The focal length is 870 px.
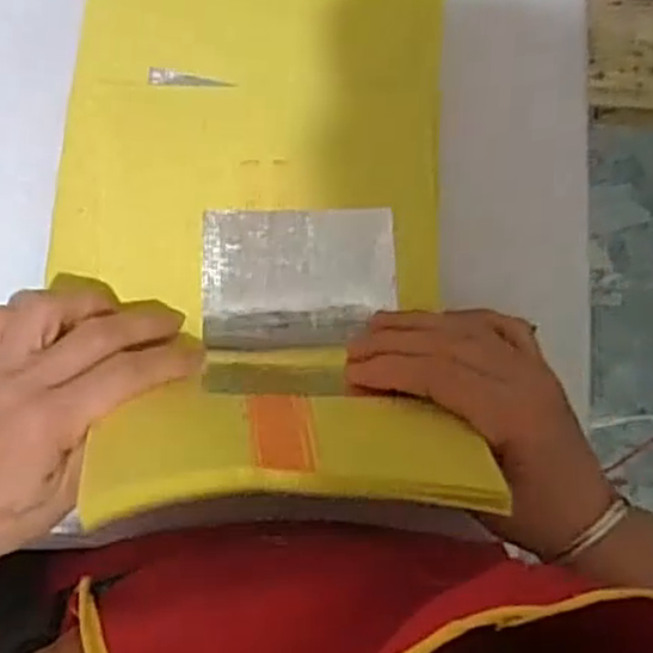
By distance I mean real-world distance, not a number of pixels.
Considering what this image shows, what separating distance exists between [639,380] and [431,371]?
118.9 centimetres

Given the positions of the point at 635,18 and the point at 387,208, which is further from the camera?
the point at 635,18

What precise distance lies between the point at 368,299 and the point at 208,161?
99mm

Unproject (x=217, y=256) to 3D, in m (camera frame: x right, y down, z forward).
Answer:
(-0.051, -0.033, 0.405)

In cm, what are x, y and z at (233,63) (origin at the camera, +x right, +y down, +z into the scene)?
(-4.5, -12.6, 41.2)

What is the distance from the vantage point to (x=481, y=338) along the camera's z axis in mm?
388

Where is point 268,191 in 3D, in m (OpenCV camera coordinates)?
(-0.028, -0.064, 0.410)

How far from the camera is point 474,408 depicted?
1.175ft

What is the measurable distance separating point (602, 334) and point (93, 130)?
1212 millimetres

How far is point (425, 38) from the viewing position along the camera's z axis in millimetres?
423

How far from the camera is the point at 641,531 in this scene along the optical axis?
14.89 inches

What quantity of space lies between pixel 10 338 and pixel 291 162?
5.98 inches

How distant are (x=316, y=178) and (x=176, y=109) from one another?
2.94 inches

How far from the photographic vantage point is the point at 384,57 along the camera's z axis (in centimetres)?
42.0

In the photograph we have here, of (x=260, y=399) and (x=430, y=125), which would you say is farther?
(x=430, y=125)

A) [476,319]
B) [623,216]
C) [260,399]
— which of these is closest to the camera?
[260,399]

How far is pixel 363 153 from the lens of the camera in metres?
0.42

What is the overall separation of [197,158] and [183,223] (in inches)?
1.27

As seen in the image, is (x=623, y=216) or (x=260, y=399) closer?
(x=260, y=399)

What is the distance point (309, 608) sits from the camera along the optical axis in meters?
0.31

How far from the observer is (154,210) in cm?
40.5

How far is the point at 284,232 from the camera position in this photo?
41.1 cm

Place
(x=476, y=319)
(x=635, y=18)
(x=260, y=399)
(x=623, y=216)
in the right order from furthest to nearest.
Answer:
(x=623, y=216) > (x=635, y=18) > (x=476, y=319) > (x=260, y=399)
